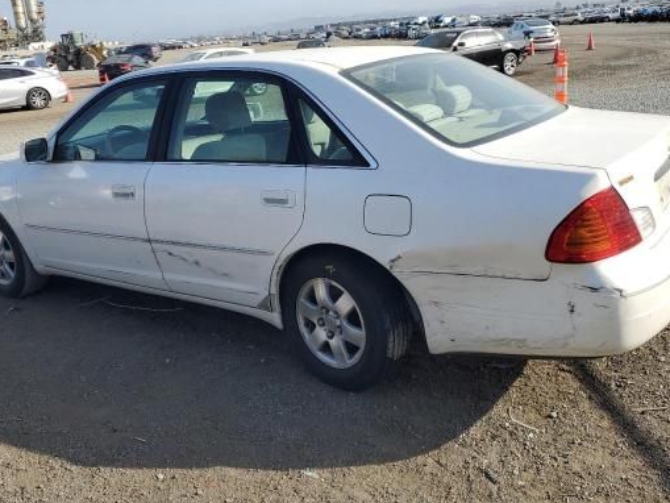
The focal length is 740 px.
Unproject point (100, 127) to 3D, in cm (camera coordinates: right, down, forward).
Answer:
(-149, -79, 465)

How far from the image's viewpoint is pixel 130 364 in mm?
4257

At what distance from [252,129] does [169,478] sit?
1.83 m

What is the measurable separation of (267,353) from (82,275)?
147cm

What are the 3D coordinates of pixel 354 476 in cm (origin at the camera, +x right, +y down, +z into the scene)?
(8, 94, 311)

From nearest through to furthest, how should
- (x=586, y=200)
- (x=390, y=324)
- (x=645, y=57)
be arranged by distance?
(x=586, y=200) → (x=390, y=324) → (x=645, y=57)

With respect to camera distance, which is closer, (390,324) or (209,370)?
(390,324)

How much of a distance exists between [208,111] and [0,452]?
2.06m

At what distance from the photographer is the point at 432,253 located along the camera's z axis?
125 inches

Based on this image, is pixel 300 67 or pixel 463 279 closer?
pixel 463 279

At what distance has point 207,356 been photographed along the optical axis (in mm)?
4282

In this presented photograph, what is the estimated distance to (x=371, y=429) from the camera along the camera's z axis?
3432 mm

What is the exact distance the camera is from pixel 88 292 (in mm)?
5465

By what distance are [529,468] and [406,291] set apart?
905 mm

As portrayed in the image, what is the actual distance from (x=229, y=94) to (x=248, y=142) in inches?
14.5

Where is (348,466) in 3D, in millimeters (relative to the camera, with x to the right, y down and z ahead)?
(55, 919, 3182)

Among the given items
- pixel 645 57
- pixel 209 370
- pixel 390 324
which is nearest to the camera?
pixel 390 324

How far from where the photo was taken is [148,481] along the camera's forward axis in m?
3.17

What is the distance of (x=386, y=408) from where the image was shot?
359cm

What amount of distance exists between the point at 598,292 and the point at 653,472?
755mm

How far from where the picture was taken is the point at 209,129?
4107 millimetres

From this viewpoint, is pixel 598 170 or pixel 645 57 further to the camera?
pixel 645 57

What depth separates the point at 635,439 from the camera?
322cm
